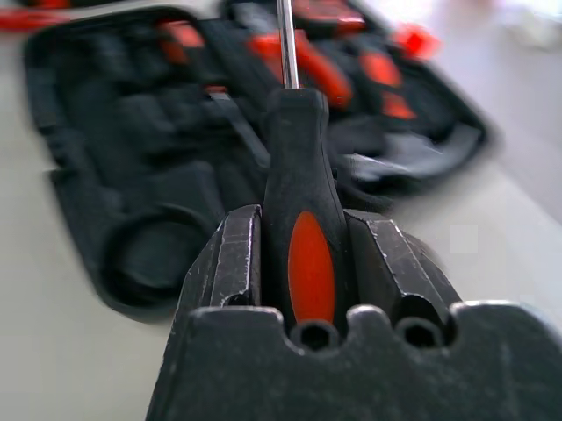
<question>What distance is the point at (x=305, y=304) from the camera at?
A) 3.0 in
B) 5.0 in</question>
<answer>A</answer>
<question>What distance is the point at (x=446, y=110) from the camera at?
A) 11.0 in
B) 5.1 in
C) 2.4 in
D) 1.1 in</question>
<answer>A</answer>
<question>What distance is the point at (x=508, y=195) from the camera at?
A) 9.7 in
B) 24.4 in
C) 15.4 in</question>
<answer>A</answer>
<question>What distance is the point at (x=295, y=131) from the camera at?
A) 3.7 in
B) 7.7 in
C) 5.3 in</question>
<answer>A</answer>
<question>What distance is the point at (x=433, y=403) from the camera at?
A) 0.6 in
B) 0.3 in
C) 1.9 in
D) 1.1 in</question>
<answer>C</answer>
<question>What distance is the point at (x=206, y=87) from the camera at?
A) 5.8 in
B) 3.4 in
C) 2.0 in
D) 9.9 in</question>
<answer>D</answer>
